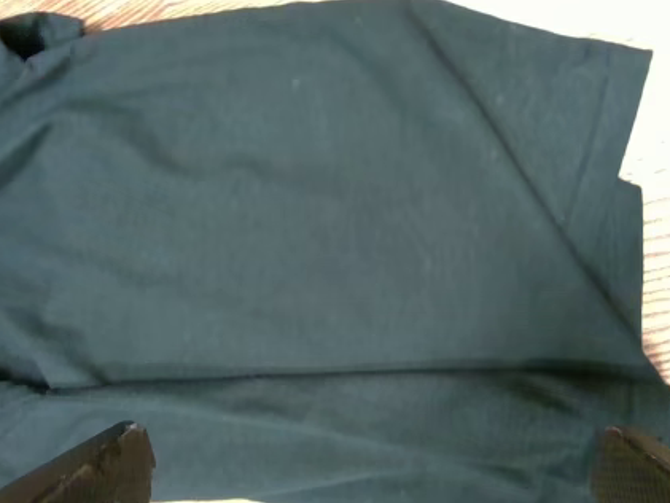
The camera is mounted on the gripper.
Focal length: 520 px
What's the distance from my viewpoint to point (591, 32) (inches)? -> 10.4
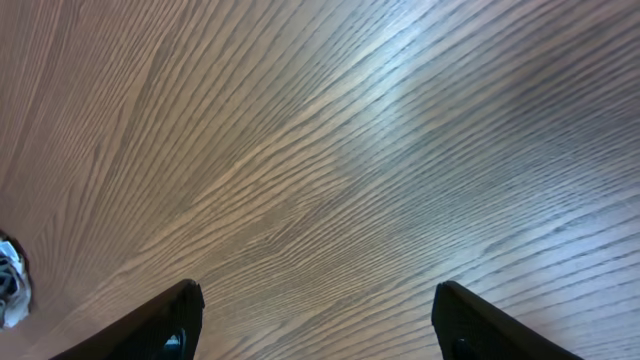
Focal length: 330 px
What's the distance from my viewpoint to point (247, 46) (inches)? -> 9.8
